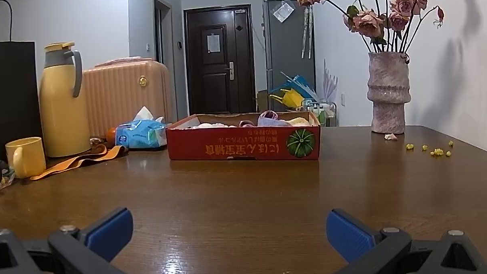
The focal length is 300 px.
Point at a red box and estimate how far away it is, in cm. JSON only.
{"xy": [284, 143], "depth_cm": 58.6}
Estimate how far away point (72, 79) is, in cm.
69.5
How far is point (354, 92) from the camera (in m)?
1.785
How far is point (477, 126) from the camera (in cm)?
58.5
